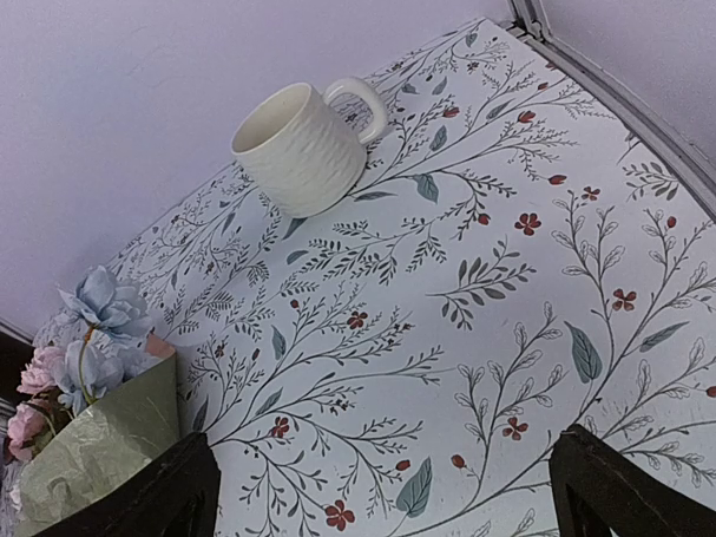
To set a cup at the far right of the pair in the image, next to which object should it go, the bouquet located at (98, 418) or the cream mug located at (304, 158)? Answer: The cream mug.
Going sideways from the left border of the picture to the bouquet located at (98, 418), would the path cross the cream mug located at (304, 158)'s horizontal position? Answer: No.
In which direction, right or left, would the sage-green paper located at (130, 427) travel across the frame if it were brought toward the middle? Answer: Right.
